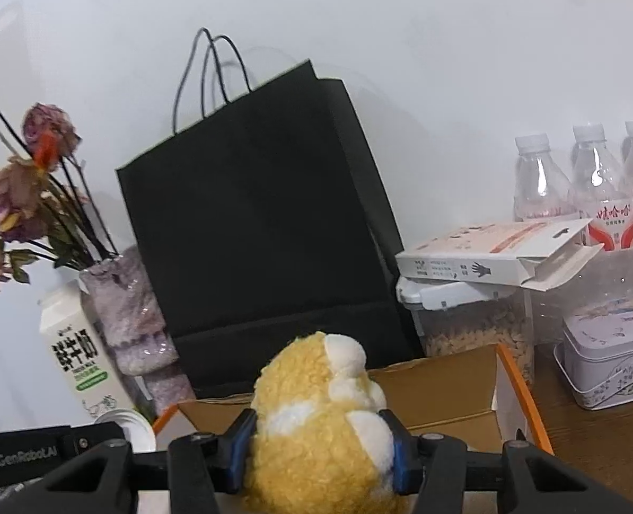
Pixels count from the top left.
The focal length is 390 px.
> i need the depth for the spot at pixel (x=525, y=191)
34 cm.
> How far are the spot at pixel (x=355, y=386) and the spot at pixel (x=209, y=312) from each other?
29 cm.
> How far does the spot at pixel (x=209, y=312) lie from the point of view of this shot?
38 cm.
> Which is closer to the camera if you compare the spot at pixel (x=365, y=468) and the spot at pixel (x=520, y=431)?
The spot at pixel (x=365, y=468).
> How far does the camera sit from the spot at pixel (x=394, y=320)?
31 cm.
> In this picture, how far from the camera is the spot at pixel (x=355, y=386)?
12 cm.
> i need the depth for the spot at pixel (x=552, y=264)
24 cm.
